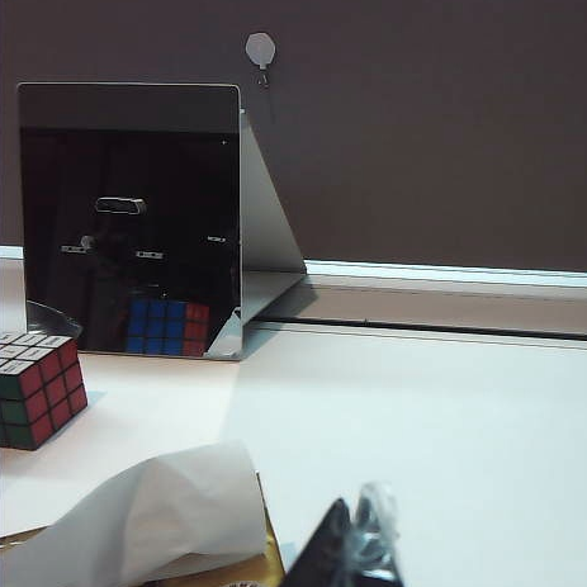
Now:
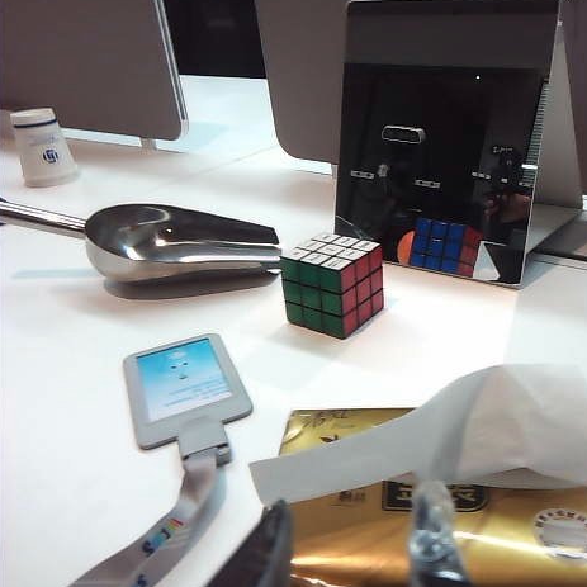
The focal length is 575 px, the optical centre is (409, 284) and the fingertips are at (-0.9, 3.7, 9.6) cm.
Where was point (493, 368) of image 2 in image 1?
[150, 461]
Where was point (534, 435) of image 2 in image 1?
[197, 519]
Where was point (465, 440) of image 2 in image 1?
[127, 541]
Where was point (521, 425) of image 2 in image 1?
[183, 512]
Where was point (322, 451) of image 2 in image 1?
out of view
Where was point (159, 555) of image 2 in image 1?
out of view
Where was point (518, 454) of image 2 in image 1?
[183, 542]
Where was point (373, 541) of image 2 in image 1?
out of view
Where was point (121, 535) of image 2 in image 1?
out of view
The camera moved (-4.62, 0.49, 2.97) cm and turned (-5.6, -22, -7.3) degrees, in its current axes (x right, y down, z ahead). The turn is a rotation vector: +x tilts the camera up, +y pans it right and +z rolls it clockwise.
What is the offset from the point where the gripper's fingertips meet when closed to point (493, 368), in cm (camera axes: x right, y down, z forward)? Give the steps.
In image 1: (150, 461)
Lens distortion: small
Corrected for the turn = (150, 461) rotated by (5.6, 22, 7.3) degrees = (375, 370)
Shift in x = 375 - 493 = -118 px
Pixels from centre = 375 - 409 = -34 px
Depth = (focal length * move right - pixels from centre * move ahead) / shift = (575 * (-4.62) - (-34) * 2.97) / (-118) = (-2656.5 - (-100.98)) / (-118) = -2555.52 / (-118) = 21.7 cm
Right of the camera = (x - centre x) * depth / focal length = (493 - 409) * 21.7 / 575 = 3.2 cm
Down from the camera = (y - centre y) * depth / focal length = (368 - 284) * 21.7 / 575 = 3.2 cm
From the fingertips = (right, down, depth) - fingertips = (3.2, 3.2, 21.7) - (-0.9, 3.7, 9.6) = (4.1, -0.5, 12.1) cm
Between the fingers? no
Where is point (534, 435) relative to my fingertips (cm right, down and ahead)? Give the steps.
In image 1: (197, 519)
Lens distortion: small
Corrected for the turn = (197, 519) rotated by (5.6, 22, 7.3) degrees = (408, 430)
Shift in x = 408 - 534 = -126 px
Pixels from centre = 408 - 409 = -1 px
Depth = (focal length * move right - pixels from centre * move ahead) / shift = (575 * (-4.62) - (-1) * 2.97) / (-126) = (-2656.5 - (-2.97)) / (-126) = -2653.53 / (-126) = 21.1 cm
Right of the camera = (x - centre x) * depth / focal length = (534 - 409) * 21.1 / 575 = 4.6 cm
Down from the camera = (y - centre y) * depth / focal length = (435 - 284) * 21.1 / 575 = 5.5 cm
From the fingertips = (right, down, depth) - fingertips = (4.6, 5.5, 21.1) - (-0.9, 3.7, 9.6) = (5.5, 1.8, 11.5) cm
Between the fingers? no
